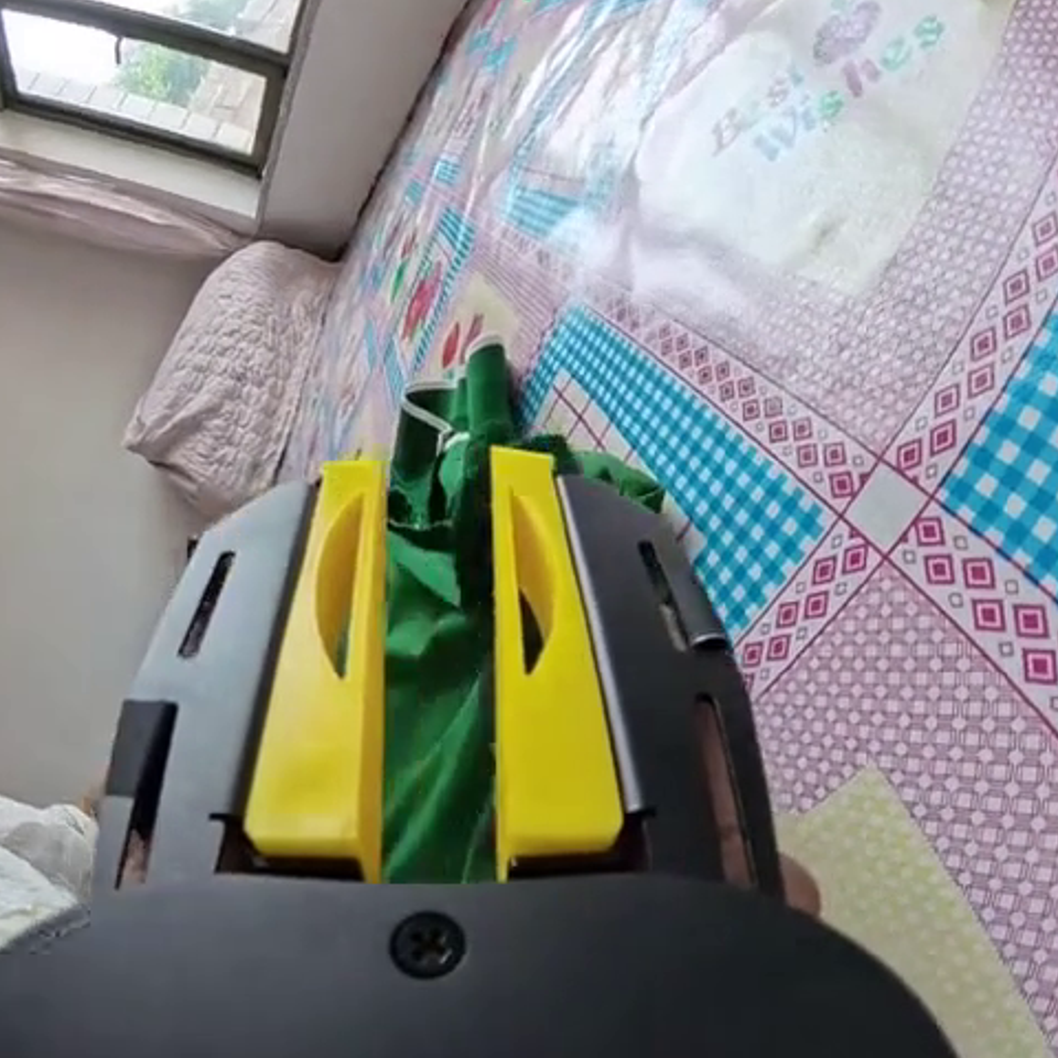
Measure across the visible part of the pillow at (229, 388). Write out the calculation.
True size ≈ 104.3 cm
Edge pixels: (183, 493), (291, 250)
Size in pixels = √((291 - 183)² + (493 - 250)²) = 266 px
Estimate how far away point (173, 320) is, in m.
2.564
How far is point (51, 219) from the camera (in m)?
2.137
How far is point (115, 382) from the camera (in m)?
2.453
